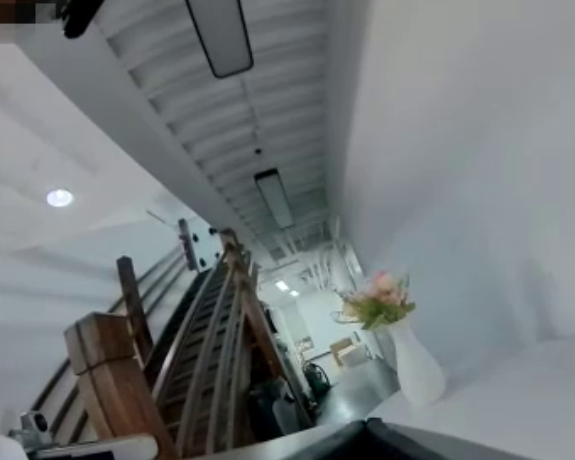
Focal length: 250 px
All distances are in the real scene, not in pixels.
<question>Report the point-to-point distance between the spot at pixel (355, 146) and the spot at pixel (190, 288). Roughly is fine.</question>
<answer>Looks like 359 cm.</answer>
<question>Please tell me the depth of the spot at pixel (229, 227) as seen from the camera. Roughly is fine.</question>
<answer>It's roughly 302 cm from the lens.</answer>
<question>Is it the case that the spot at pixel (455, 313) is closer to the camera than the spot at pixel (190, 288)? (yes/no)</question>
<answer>Yes</answer>
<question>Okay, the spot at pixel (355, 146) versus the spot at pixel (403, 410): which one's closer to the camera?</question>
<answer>The spot at pixel (403, 410) is nearer.</answer>
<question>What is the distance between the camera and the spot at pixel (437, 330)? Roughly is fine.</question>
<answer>Somewhere near 114 cm.</answer>
